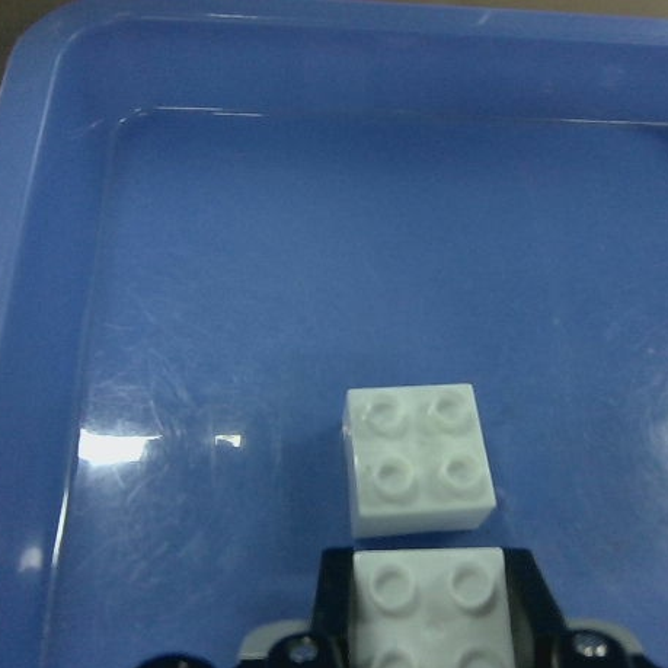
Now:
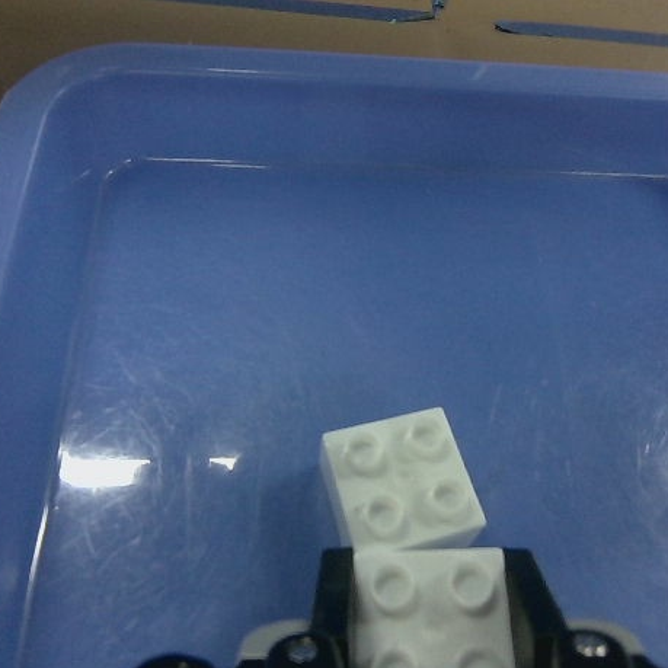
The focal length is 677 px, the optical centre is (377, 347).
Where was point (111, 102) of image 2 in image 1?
[125, 47]
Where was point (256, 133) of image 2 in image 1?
[269, 80]
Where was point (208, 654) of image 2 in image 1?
on the gripper
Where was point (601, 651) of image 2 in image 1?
on the gripper
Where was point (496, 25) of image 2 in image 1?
out of view
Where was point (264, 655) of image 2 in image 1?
on the gripper
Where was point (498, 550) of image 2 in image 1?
on the gripper
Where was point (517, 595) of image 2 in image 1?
on the gripper
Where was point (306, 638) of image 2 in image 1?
on the gripper
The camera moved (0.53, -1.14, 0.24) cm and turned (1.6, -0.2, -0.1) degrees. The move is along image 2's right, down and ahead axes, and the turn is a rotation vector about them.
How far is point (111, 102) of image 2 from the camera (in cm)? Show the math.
Same point in image 1: (125, 47)
Lens distortion: small
Without the rotation = (125, 47) rotated by (-1.6, 0.2, 0.1) degrees = (131, 69)
Shift in y = 69 - 102 = -33 px
Pixels from centre = 69 - 347 = -278 px
Depth = (focal length · move down - pixels from centre · move ahead) / shift = (677 · (-1.14) - (-278) · 0.24) / (-33) = (-771.78 - (-66.72)) / (-33) = -705.06 / (-33) = 21.4 cm
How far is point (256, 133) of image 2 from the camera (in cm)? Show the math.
Same point in image 1: (269, 80)
Lens distortion: small
Without the rotation = (269, 80) rotated by (-1.6, 0.2, 0.1) degrees = (273, 102)
Shift in y = 102 - 133 = -31 px
Pixels from centre = 102 - 347 = -245 px
Depth = (focal length · move down - pixels from centre · move ahead) / shift = (677 · (-1.14) - (-245) · 0.24) / (-31) = (-771.78 - (-58.8)) / (-31) = -712.98 / (-31) = 23.0 cm
